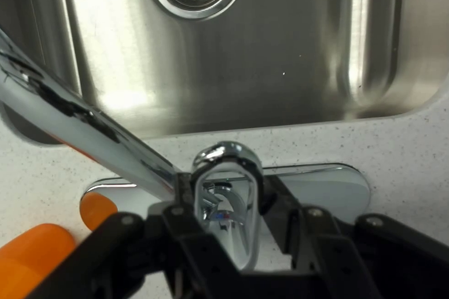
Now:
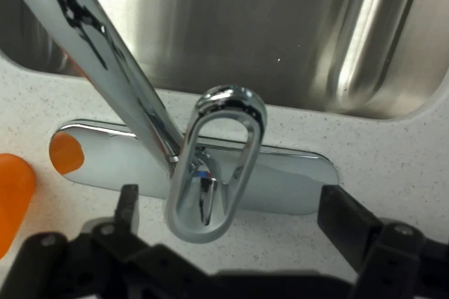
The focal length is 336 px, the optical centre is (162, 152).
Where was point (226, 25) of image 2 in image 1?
[223, 54]
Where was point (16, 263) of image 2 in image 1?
on the gripper
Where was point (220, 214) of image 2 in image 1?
[242, 255]
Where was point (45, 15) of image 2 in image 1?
[38, 118]
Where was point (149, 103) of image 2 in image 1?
[152, 161]
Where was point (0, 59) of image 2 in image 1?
[22, 142]
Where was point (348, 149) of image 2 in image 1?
[370, 152]
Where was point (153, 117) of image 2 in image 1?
[160, 171]
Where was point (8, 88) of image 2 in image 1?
[34, 166]
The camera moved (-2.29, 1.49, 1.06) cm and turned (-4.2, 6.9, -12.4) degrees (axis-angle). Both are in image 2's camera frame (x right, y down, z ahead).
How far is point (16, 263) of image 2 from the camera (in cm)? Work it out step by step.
In image 1: it moves with the camera, so can't triangulate
Estimated depth: about 9.8 cm
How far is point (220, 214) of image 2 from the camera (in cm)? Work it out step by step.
In image 1: (242, 255)
Lens distortion: small
With the camera's turn undone = (242, 255) rotated by (4.2, -6.9, 12.4) degrees = (179, 237)
Parallax in x = 179 - 220 = -41 px
Pixels from centre = 179 - 162 = 17 px
Depth = (focal length * move right - pixels from centre * move ahead) / parallax = (336 * (-2.29) - 17 * 1.06) / (-41) = (-769.44 - 18.02) / (-41) = -787.46 / (-41) = 19.2 cm
